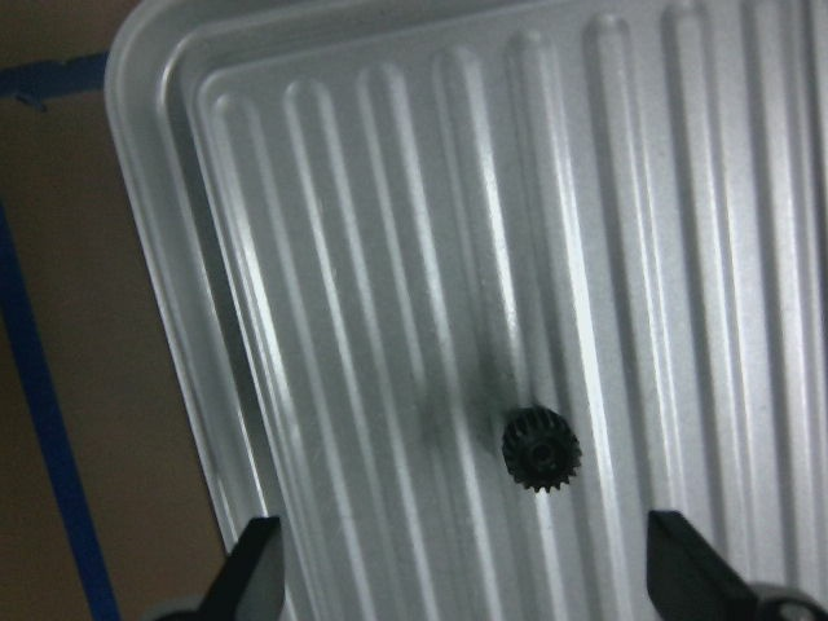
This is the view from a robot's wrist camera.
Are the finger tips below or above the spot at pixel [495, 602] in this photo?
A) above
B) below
A)
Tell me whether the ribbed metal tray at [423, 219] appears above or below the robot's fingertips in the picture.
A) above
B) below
A)
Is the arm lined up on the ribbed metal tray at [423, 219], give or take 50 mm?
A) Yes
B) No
B)
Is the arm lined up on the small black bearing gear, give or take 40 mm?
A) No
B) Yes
B)
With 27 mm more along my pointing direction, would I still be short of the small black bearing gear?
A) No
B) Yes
A)
